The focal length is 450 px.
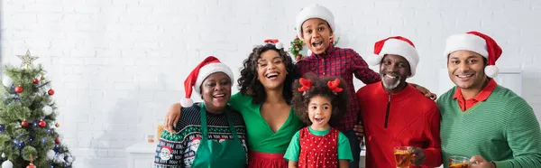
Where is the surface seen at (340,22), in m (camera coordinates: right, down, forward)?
(0.74, -0.65, 4.70)

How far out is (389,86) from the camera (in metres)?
2.40

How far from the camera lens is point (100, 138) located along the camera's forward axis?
4.86 metres

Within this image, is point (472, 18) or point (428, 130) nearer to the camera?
point (428, 130)

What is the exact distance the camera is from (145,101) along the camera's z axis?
15.8 ft

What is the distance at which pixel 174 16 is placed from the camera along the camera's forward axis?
15.6ft

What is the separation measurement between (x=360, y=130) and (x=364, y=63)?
50 centimetres

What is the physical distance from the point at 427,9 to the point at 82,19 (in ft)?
12.1

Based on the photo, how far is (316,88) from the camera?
2373 mm

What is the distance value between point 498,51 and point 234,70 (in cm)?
293

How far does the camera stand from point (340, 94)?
7.99 ft

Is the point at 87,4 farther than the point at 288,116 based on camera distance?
Yes

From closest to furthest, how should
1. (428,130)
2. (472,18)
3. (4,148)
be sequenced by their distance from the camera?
(428,130) → (4,148) → (472,18)

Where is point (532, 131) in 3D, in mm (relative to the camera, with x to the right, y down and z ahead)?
(1188, 215, 2020)

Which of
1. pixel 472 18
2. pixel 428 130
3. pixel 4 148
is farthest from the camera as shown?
pixel 472 18

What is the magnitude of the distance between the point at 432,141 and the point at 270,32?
265 cm

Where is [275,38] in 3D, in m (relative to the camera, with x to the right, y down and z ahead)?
(0.05, -0.48, 4.70)

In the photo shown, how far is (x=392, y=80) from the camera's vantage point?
2389 mm

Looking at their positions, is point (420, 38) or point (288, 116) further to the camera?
point (420, 38)

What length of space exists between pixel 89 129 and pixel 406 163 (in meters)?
3.82

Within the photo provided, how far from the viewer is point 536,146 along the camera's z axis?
6.63ft

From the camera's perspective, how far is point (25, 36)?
4852 millimetres

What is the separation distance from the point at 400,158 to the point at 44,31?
423 centimetres
